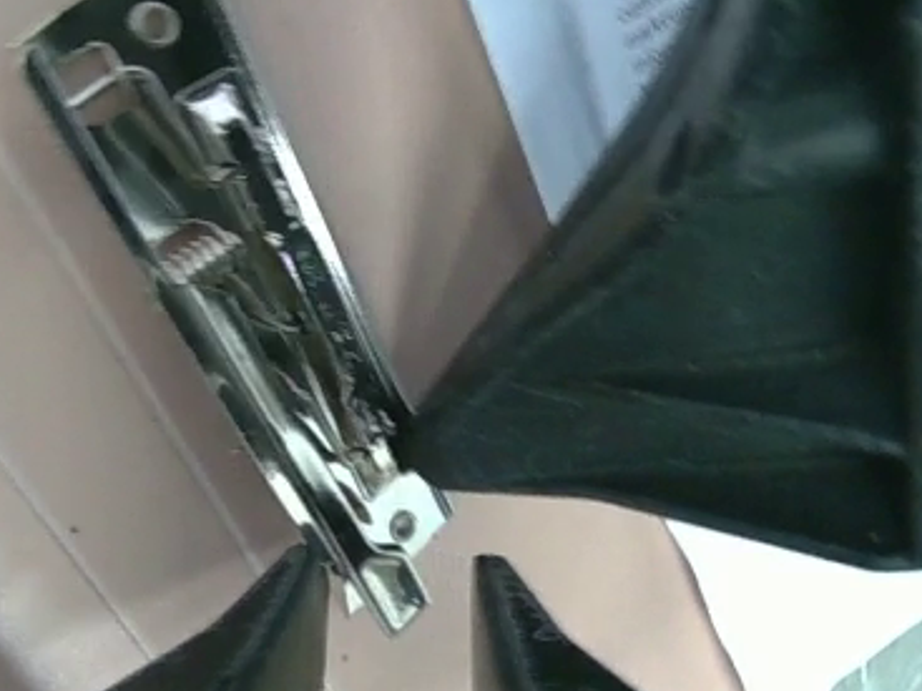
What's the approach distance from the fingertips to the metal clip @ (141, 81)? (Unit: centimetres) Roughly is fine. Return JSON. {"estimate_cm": 4}
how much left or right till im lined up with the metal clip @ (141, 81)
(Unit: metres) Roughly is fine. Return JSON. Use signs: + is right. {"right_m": -0.03}
